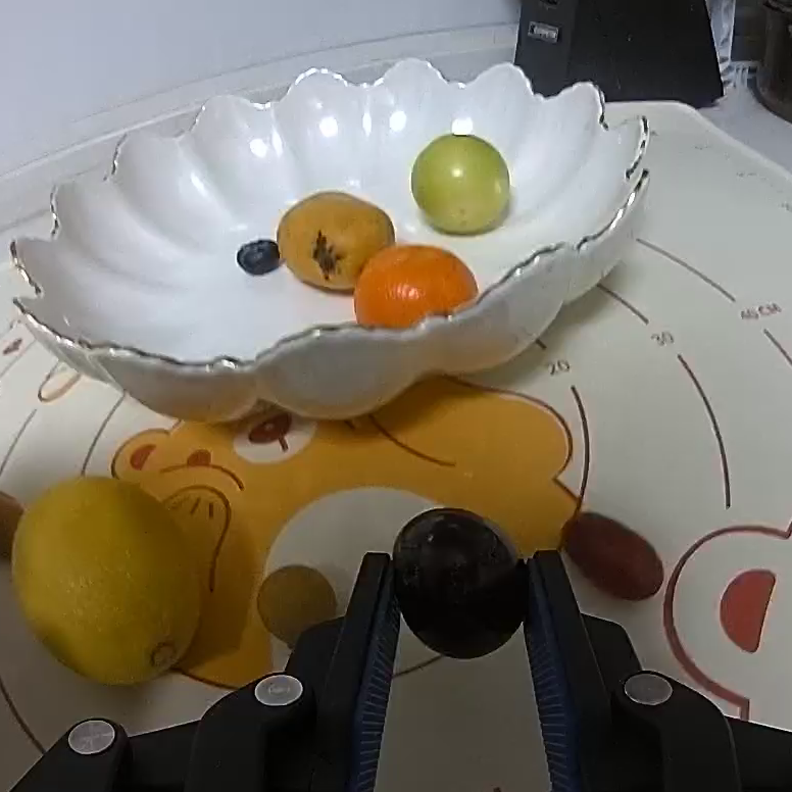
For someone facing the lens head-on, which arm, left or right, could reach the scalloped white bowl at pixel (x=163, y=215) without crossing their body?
right
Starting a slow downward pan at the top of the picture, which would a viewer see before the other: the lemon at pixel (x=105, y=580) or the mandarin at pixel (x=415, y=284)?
the mandarin
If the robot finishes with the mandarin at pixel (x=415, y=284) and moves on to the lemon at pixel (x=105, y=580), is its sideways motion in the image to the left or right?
left
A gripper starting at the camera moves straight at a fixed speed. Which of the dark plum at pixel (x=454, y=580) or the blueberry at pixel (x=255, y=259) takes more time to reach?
the blueberry
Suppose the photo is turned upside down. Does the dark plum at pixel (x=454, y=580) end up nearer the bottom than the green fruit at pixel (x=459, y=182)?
no
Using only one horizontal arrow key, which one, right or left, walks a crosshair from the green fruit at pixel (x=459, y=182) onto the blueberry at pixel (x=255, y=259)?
left
